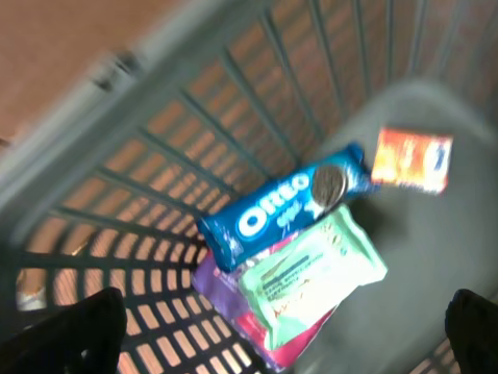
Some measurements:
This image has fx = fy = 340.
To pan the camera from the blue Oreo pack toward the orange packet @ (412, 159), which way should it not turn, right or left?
left
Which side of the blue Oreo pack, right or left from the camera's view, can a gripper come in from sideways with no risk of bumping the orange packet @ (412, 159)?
left
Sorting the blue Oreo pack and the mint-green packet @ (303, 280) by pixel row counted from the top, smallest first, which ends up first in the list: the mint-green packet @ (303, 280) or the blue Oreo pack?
the blue Oreo pack
